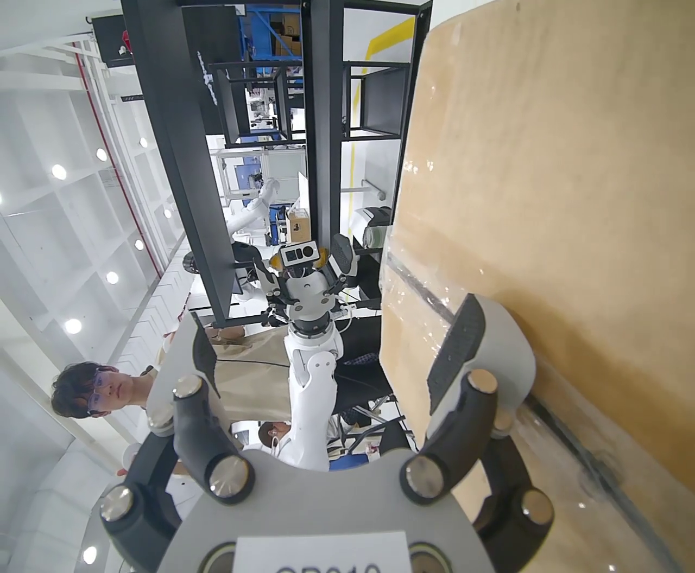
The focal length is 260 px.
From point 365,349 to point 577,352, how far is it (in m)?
0.872

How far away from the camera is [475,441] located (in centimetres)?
6.2

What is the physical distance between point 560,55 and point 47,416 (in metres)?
5.019

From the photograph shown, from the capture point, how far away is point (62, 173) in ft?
10.928

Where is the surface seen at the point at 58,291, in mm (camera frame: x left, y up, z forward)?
(3669, -6, 3289)

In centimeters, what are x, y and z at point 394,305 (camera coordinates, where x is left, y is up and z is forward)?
(-4.2, -1.3, 19.6)

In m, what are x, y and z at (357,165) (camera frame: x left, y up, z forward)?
(-0.177, 1.113, 2.328)

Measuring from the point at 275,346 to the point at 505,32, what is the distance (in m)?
0.951

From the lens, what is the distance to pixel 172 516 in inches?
2.49

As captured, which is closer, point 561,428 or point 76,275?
point 561,428

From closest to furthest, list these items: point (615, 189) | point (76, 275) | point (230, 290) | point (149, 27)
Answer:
point (615, 189), point (149, 27), point (230, 290), point (76, 275)

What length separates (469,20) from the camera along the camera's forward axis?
90 millimetres

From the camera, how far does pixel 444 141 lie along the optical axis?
118 millimetres

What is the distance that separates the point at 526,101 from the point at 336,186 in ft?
1.813

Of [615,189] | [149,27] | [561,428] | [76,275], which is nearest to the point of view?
[615,189]

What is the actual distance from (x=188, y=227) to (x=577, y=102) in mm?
635

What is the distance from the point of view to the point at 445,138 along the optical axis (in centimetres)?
11.7

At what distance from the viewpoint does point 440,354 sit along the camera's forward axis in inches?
3.50

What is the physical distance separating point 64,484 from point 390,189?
5.146 m

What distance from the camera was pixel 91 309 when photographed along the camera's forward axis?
3.780 m

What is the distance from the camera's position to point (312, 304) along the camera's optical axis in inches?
14.65

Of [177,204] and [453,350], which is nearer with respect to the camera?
[453,350]

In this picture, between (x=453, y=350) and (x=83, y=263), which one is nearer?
(x=453, y=350)
